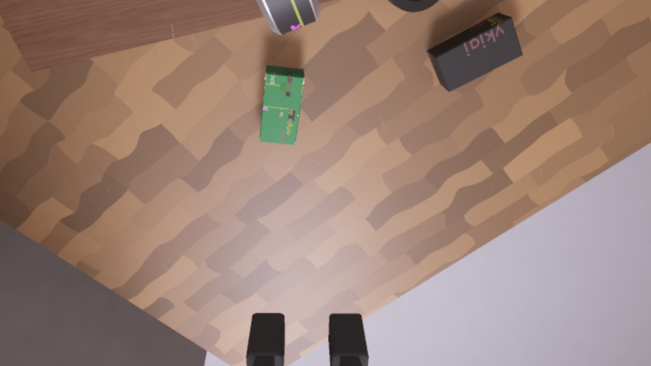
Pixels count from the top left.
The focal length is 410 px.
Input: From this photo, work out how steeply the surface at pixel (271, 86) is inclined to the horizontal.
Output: ~0 deg
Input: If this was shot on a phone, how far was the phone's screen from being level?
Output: ~32 deg
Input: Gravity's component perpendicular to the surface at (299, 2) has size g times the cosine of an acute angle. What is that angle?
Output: ~32 deg
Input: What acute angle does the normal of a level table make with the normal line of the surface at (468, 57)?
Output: ~0 deg
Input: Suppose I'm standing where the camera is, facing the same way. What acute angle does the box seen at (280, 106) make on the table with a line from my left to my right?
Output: ~81 deg
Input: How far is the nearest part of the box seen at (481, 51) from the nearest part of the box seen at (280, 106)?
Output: ~4.1 inches
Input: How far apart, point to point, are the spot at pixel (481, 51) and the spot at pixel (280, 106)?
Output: ~6.5 inches
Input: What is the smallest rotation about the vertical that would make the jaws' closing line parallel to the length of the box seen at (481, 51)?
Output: ~29 deg
